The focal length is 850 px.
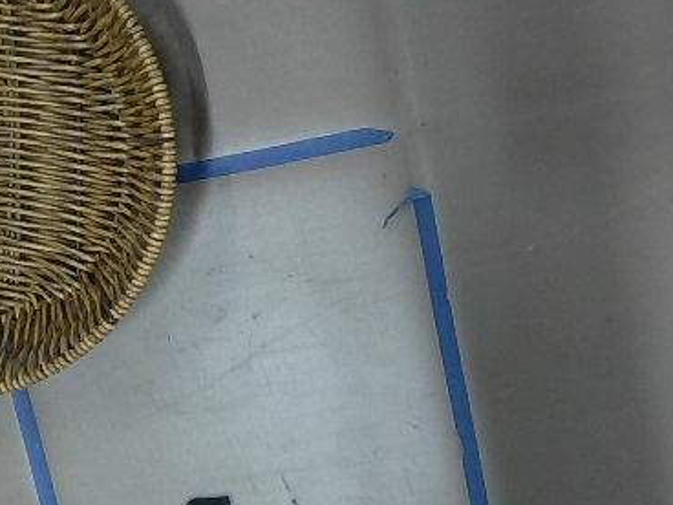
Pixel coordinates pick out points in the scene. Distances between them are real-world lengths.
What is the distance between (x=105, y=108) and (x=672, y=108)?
0.293 metres

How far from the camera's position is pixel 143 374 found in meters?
0.474

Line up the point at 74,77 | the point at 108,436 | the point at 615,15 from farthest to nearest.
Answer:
the point at 108,436 → the point at 74,77 → the point at 615,15

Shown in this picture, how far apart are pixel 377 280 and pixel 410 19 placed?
0.138 meters

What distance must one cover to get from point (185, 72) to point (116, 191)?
0.072 m

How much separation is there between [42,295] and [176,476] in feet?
0.403

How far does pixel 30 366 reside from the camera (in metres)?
0.445

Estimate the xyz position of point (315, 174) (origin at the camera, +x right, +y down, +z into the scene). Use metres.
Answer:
(-0.011, -0.041, 0.448)

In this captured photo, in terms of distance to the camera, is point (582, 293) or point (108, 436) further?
point (108, 436)

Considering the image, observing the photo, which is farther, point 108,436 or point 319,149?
point 108,436

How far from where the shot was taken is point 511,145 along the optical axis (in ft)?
1.429

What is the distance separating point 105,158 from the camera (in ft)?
1.484

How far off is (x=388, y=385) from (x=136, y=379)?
5.44 inches

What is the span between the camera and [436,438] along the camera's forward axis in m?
0.463

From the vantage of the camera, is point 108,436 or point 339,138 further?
point 108,436

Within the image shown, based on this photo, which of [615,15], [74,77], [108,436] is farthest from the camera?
[108,436]

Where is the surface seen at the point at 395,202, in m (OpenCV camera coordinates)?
(0.032, -0.027, 0.446)

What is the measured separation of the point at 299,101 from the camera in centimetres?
44.4

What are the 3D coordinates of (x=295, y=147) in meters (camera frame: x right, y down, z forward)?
(-0.021, -0.055, 0.447)

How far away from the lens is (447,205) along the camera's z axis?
1.456 ft

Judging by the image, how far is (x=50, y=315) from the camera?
0.460 metres

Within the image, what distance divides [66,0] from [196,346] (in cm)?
18.9

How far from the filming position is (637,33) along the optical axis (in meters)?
0.421
